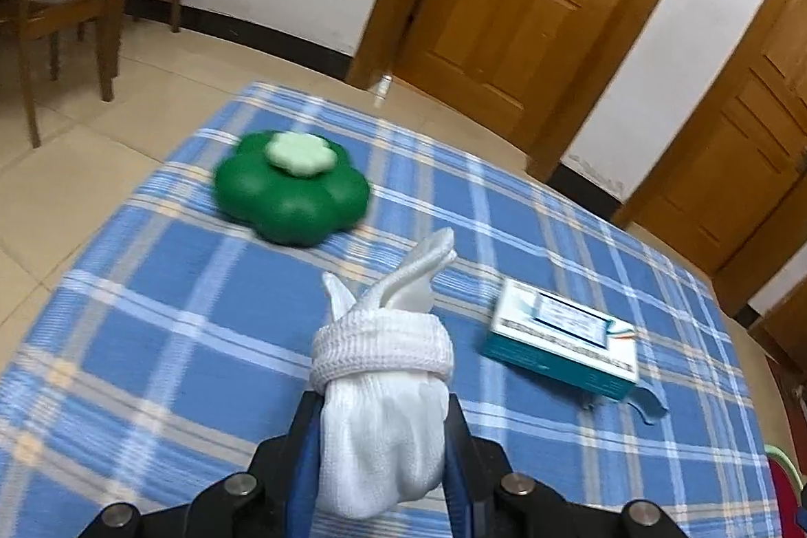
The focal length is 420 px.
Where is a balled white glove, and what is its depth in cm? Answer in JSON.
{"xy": [381, 426], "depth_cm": 9.8}
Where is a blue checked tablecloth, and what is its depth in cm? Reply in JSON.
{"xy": [116, 358], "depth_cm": 15.5}
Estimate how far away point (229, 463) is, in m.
0.149
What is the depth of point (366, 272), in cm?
23.6
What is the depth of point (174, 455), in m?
0.142
